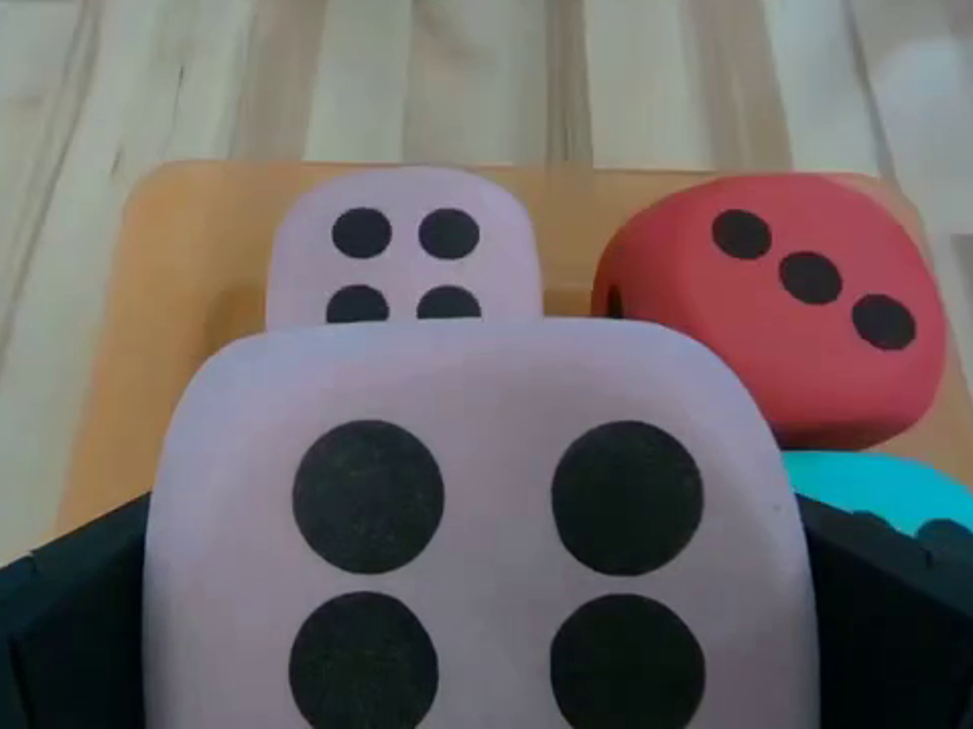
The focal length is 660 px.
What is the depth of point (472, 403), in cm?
7.5
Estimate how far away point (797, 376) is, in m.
0.171
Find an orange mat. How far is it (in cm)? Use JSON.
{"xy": [198, 224], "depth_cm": 23.8}
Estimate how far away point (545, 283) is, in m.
0.274
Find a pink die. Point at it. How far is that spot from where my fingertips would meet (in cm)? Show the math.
Where the fingertips would meet: at (463, 485), depth ~ 11.0 cm
Pink die: at (480, 547), depth ~ 7.4 cm
Forward = object depth - fingertip depth = 7.4 - 11.0 = -3.6 cm
Right of the fingertips ~ -0.1 cm
Down from the fingertips ~ 0.1 cm
Total distance = sqrt(forward**2 + right**2 + down**2) = sqrt((-3.6)**2 + (-0.1)**2 + 0.1**2) = 3.6 cm
